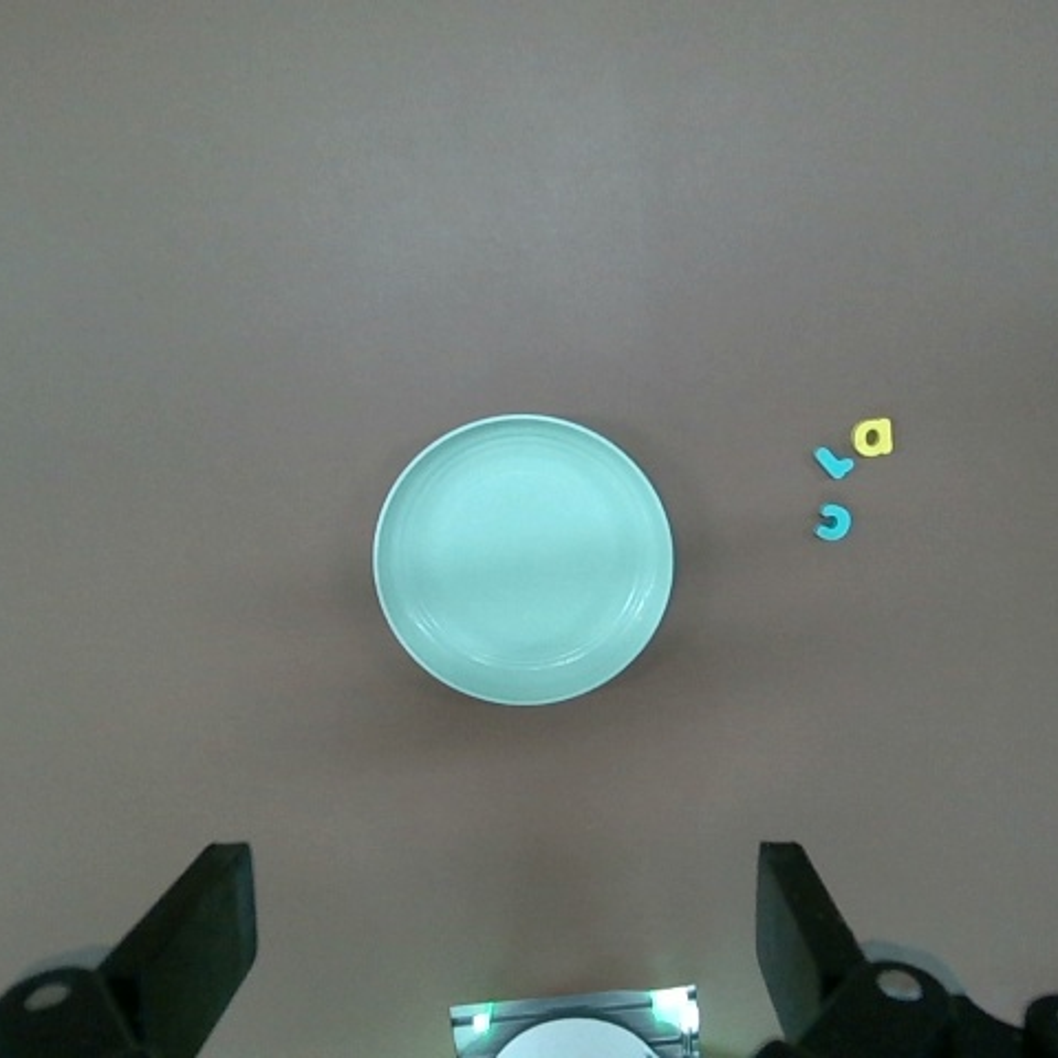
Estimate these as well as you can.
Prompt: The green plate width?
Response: ~20.0 centimetres.

